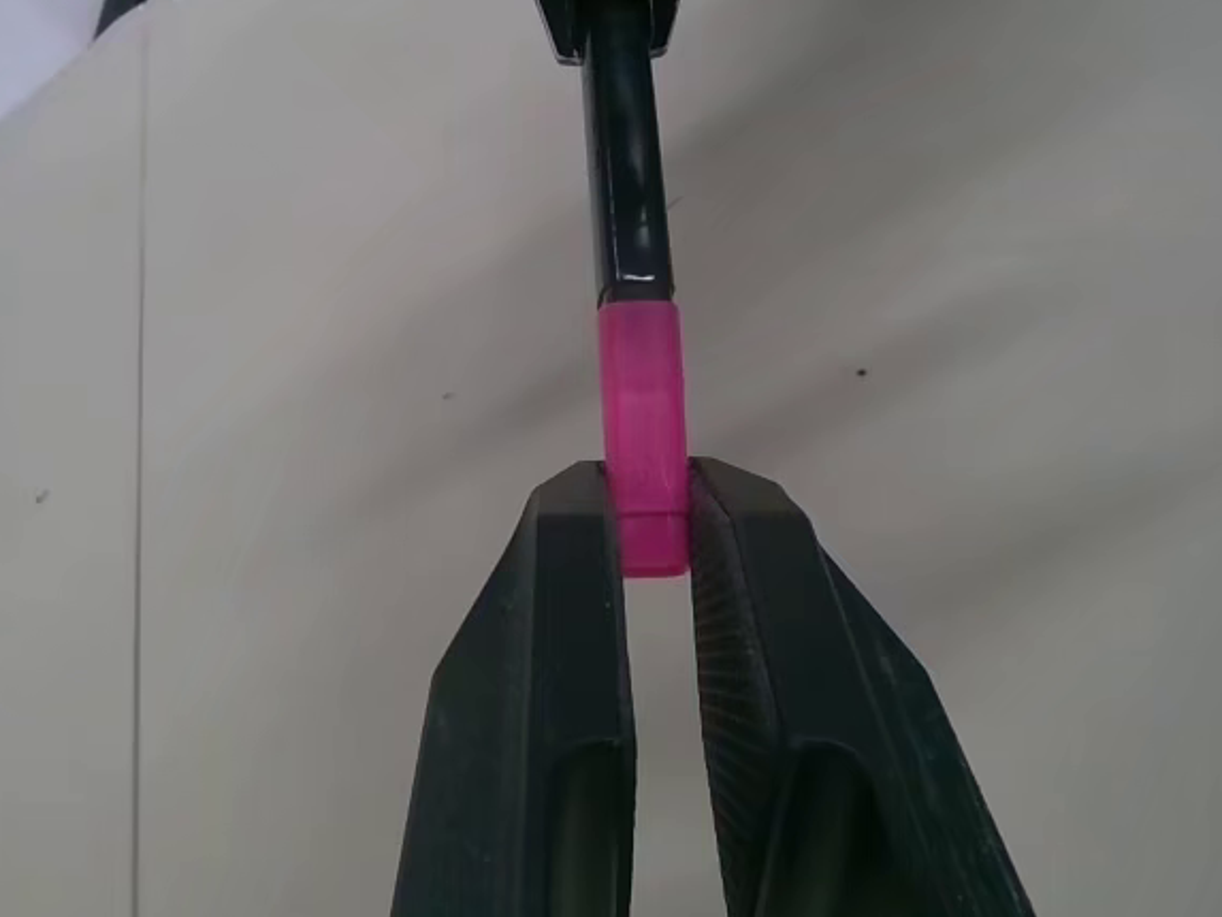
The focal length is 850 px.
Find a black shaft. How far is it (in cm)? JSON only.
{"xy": [623, 163], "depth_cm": 10.9}
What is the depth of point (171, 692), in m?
0.243
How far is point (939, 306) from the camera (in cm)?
18.0
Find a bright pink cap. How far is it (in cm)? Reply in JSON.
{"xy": [645, 406], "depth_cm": 9.9}
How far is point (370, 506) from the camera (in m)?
0.236
